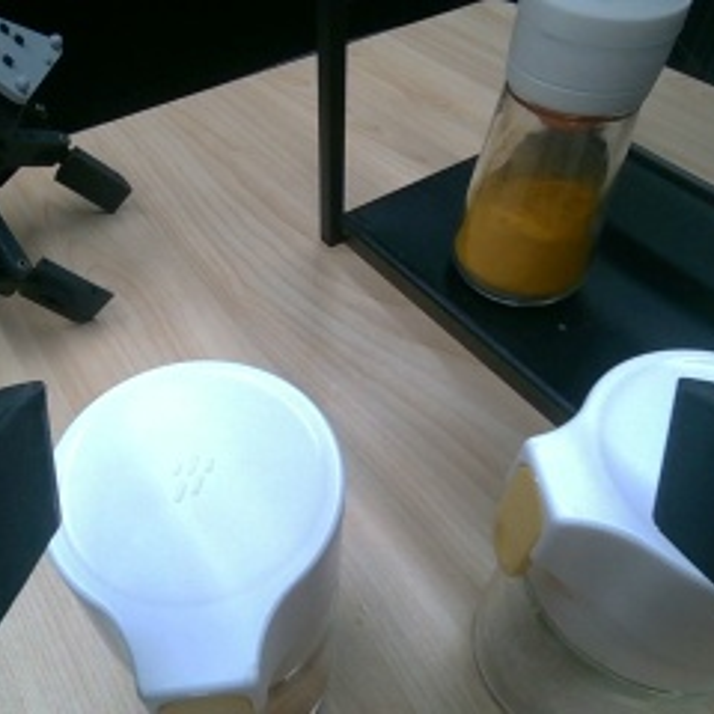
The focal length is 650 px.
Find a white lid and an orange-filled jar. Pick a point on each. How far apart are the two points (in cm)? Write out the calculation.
White lid: at (197, 456), depth ≈ 12.9 cm
Orange-filled jar: at (590, 46), depth ≈ 21.9 cm
Gap in the image plane ≈ 17.5 cm
Depth gap = 21.9 - 12.9 = 9.0 cm
Total distance = √(gap in the image plane² + depth gap²) = √(17.5² + 9.0²) = 19.7 cm
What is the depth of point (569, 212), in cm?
27.2
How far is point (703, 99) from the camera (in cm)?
47.4
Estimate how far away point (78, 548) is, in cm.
11.7
